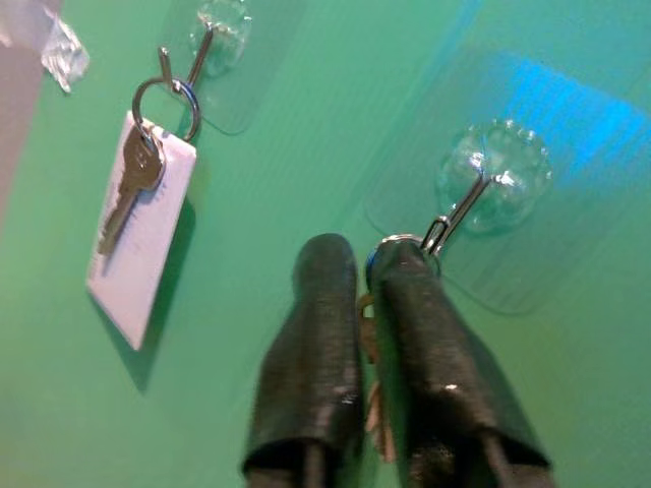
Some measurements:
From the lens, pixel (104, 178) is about 18 centimetres away.
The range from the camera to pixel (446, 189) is 11 centimetres.
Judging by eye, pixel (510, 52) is 10 centimetres from the camera.
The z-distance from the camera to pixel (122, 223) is 16 centimetres.
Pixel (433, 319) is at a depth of 7 centimetres.
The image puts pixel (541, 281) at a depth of 10 centimetres.
